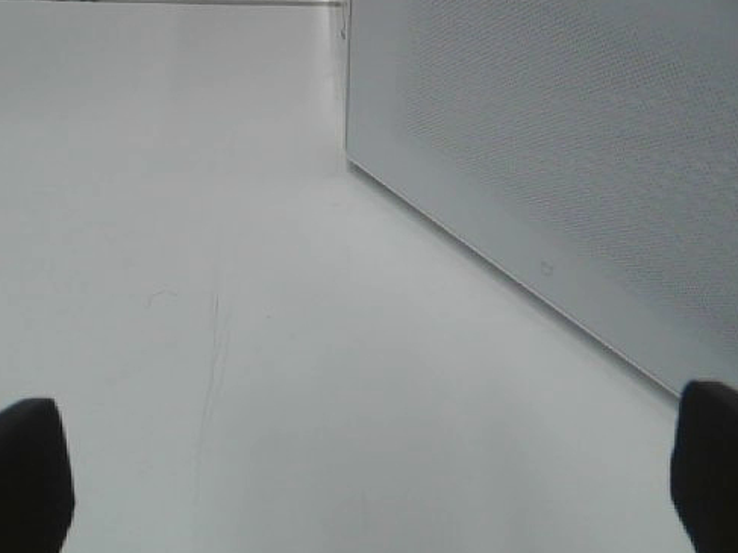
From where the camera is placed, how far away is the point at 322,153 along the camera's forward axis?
543 millimetres

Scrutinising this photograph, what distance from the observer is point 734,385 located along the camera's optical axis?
0.36m

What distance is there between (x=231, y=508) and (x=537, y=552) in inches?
5.81

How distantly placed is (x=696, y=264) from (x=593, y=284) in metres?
0.07

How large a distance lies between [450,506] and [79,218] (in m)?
0.30

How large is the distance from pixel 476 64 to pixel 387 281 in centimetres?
14.4

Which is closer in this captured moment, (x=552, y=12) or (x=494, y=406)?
(x=552, y=12)

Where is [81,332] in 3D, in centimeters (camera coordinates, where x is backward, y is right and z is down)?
(-43.2, -16.4, 3.2)

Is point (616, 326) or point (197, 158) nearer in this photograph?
point (616, 326)

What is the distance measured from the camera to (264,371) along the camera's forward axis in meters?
0.42

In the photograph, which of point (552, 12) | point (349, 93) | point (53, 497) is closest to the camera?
point (53, 497)

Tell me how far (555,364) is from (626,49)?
0.607 ft

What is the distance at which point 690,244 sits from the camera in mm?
343

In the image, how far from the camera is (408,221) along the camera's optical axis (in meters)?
0.50

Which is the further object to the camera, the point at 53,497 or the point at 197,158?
the point at 197,158

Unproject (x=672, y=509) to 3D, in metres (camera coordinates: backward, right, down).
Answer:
(-0.374, 0.150, 0.116)

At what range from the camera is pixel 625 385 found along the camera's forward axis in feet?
1.38

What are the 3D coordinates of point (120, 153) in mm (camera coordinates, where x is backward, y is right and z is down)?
(-536, -177, -88)

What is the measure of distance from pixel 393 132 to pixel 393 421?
0.19 metres

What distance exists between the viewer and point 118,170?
0.52m

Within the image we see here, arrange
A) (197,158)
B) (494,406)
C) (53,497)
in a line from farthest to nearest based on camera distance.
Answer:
(197,158)
(494,406)
(53,497)

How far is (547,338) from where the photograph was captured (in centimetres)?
44.0

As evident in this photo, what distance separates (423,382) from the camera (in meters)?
0.42
